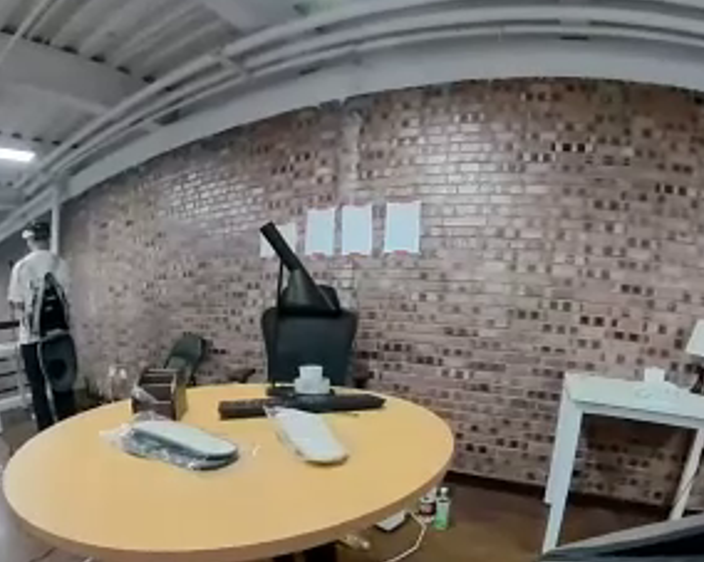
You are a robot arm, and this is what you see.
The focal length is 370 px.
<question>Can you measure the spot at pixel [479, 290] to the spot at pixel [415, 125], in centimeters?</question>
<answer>about 108.3 cm</answer>
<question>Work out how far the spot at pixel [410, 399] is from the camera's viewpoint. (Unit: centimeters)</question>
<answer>about 213.2 cm</answer>
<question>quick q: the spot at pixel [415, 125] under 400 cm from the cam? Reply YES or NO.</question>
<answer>YES</answer>
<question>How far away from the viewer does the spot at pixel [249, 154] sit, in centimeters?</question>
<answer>about 292.4 cm</answer>
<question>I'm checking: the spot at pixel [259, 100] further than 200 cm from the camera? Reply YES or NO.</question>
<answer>YES</answer>
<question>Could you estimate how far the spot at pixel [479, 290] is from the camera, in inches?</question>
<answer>about 79.1 in</answer>
